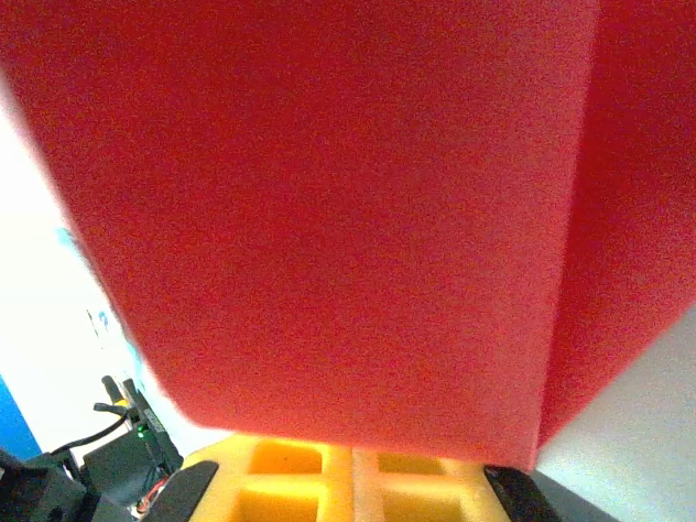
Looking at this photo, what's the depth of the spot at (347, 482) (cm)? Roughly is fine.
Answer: 6 centimetres, roughly.
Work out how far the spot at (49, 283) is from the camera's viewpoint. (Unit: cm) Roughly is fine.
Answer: Maybe 60 centimetres.
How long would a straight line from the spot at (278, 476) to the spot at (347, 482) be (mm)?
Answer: About 10 millimetres, straight-line.
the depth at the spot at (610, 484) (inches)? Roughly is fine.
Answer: It's 2 inches away.
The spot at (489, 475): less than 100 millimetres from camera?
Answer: yes
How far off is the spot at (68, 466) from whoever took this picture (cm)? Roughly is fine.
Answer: Maybe 37 centimetres.
